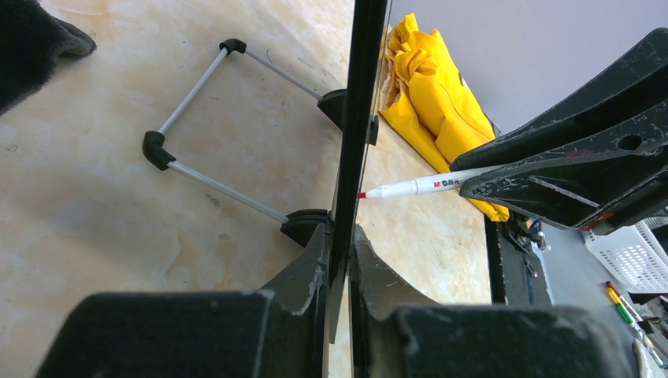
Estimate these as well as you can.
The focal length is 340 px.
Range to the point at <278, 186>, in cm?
Roughly 26.2 centimeters
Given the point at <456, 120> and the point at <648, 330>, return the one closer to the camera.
The point at <456, 120>
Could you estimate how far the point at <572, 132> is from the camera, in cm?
Roughly 18.9 centimeters
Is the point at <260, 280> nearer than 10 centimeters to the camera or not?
No
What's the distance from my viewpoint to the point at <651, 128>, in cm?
Roughly 15.9 centimeters
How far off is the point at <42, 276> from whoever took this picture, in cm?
Roughly 14.4 centimeters
